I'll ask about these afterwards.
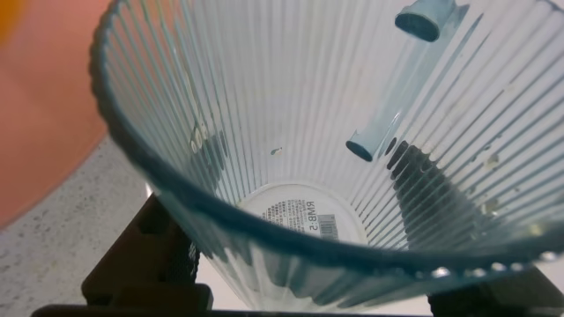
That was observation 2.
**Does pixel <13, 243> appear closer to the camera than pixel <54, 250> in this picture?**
Yes.

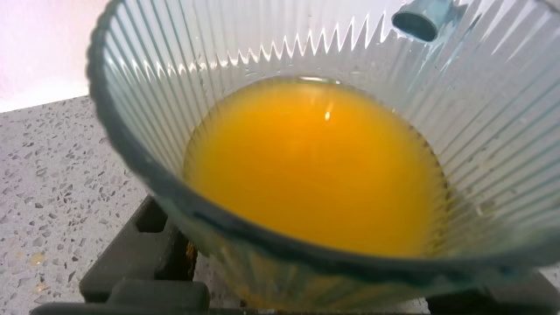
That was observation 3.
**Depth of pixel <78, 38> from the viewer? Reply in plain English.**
The depth is 16.6 centimetres.

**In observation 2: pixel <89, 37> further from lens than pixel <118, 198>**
No.

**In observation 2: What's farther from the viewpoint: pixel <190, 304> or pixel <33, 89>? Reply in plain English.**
Pixel <33, 89> is the more distant one.

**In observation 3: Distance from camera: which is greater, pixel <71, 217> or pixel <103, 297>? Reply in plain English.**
The more distant is pixel <71, 217>.

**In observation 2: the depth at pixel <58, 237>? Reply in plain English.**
Looks like 19.5 centimetres.

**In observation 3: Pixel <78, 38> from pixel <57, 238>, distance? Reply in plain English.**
My estimate is 11.5 centimetres.

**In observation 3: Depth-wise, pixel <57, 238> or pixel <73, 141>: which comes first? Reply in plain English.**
Pixel <57, 238> is the nearer one.

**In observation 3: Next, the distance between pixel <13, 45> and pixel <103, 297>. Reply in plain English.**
17.2 centimetres or so.

